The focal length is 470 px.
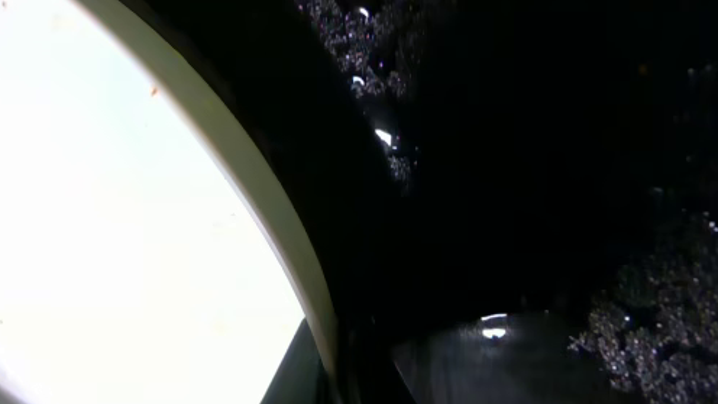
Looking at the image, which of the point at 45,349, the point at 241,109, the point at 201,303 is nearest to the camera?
the point at 241,109

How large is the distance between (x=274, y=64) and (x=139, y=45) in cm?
2.7

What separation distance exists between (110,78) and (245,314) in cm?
5.6

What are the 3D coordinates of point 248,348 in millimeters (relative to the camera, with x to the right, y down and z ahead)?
(-26, 34, 108)

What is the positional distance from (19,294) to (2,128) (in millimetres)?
55

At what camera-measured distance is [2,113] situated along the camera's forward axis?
3.89 inches

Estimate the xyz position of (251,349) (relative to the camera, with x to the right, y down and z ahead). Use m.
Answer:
(-0.025, 0.034, 0.108)

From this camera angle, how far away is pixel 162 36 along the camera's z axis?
0.271 ft

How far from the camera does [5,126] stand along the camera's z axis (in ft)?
0.329

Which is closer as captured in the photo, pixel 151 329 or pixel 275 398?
pixel 275 398

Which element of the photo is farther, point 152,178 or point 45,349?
point 45,349

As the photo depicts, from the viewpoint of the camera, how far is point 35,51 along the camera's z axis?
0.288 ft

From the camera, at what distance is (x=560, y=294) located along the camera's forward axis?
0.081m

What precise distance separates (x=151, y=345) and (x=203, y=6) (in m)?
0.088

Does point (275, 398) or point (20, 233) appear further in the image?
point (20, 233)

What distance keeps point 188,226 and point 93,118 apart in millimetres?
29

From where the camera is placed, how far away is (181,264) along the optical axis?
0.103 meters

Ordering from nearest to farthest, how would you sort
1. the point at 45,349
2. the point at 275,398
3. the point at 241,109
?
the point at 275,398, the point at 241,109, the point at 45,349

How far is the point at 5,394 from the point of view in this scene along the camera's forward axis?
0.520 feet

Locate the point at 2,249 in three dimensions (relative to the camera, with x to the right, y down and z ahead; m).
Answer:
(-0.098, 0.013, 0.122)

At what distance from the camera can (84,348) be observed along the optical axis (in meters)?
0.132

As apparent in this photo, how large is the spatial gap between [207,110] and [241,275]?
0.036 m

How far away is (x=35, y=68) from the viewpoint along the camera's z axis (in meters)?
0.090
